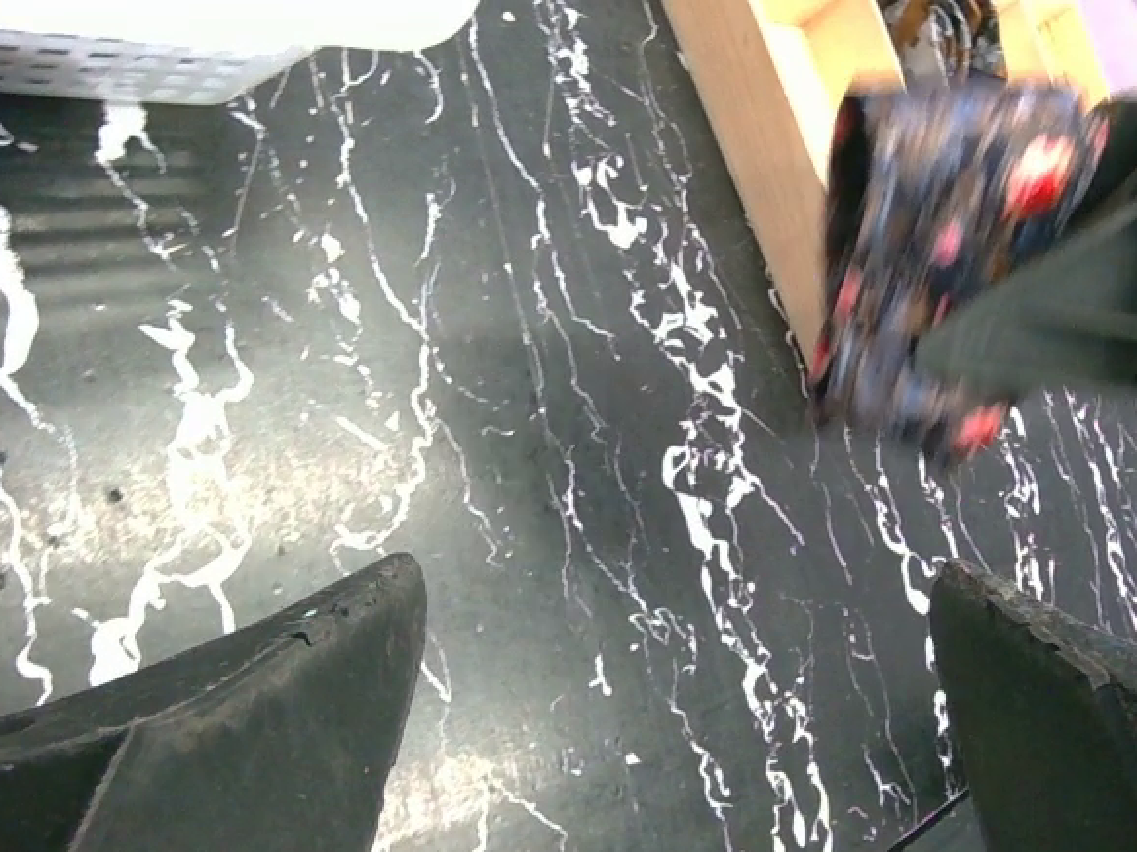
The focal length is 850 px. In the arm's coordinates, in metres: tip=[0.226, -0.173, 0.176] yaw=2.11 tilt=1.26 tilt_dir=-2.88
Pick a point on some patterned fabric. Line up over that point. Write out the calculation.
Patterned fabric: at (964, 156)
Going straight down, the gripper lands at: (346, 640)
Gap right in the picture ≈ 0.097 m
Gap up in the picture ≈ 0.129 m
Picture right, in the arm's axes = (cos(yaw), sin(yaw)) = (cos(2.11), sin(2.11)) = (-0.513, 0.858)
Picture up, in the arm's axes = (-sin(yaw), cos(yaw)) = (-0.858, -0.513)
Move = gap right × picture right + gap up × picture up = 0.097 × (-0.513, 0.858) + 0.129 × (-0.858, -0.513) = (-0.160, 0.017) m
New position = tip + move = (0.226, -0.173) + (-0.160, 0.017) = (0.066, -0.156) m
Distance to move = √((-0.160)² + 0.017²) = 0.161 m
Already lined up (within 0.02 m)? 0.161 ≥ 0.02, so no
